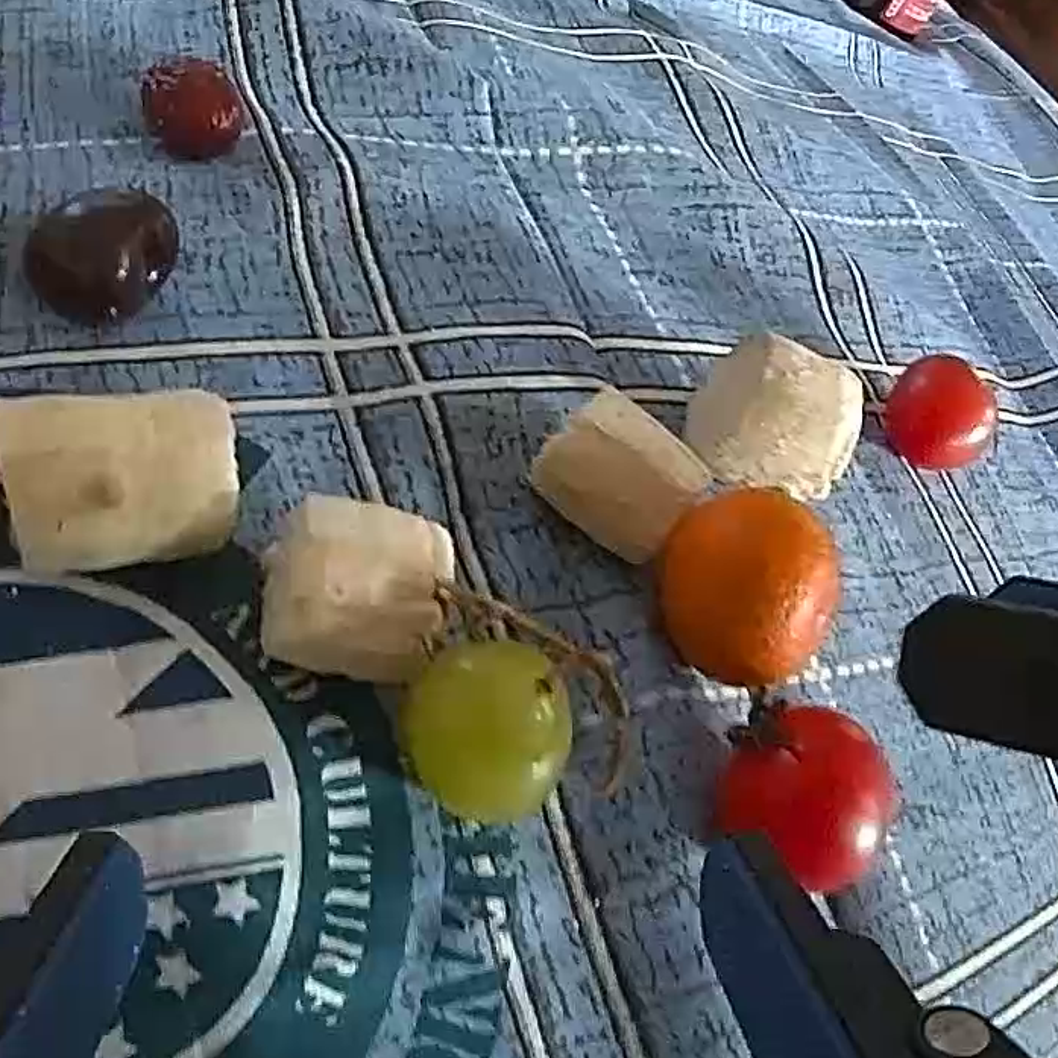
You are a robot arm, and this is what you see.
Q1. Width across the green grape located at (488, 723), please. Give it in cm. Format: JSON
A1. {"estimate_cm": 2.5}

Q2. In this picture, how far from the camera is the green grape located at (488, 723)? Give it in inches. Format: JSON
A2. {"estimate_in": 5.2}

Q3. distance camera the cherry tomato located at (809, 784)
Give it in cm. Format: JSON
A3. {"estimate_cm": 14.2}

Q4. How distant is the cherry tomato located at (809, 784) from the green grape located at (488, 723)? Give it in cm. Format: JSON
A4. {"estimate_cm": 5.6}

